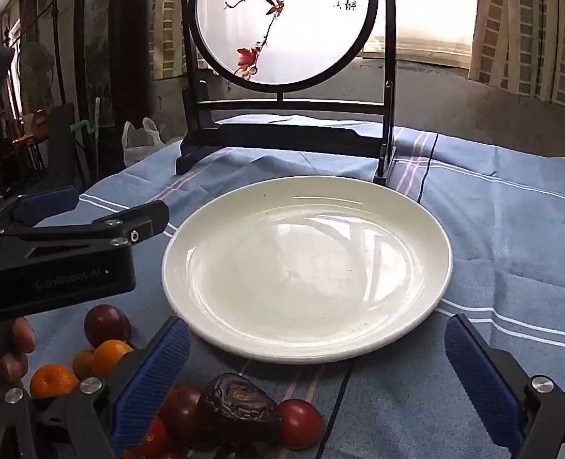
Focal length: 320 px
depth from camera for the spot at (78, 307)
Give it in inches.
Approximately 10.4 in.
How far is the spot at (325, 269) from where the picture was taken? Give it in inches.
It's 11.1 in away.
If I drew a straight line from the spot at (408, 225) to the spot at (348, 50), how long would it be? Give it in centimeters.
It comes to 26.6 cm.
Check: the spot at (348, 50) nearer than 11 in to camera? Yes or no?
No.
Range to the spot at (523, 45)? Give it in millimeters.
560 mm from the camera.
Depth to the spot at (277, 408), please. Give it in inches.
It's roughly 5.8 in from the lens.
